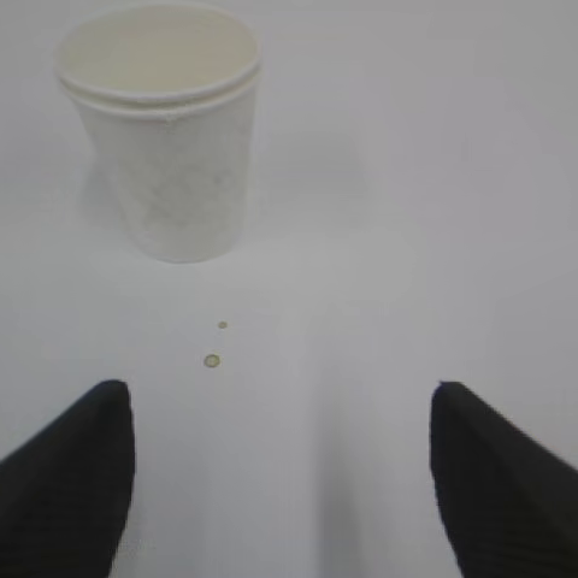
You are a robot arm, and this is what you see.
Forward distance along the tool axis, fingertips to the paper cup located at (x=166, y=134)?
roughly 4.3 inches
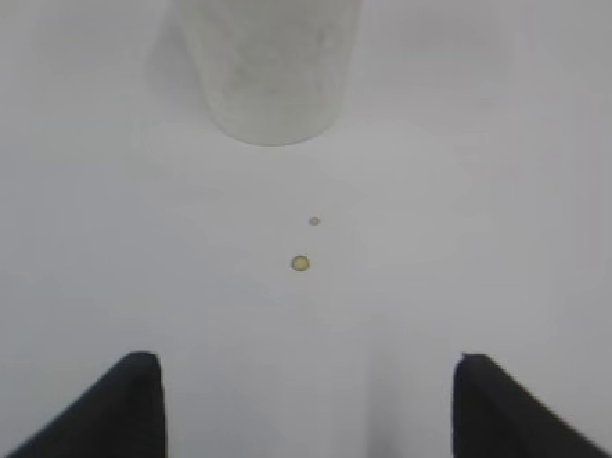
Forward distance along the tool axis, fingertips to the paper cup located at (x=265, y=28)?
roughly 4.4 inches
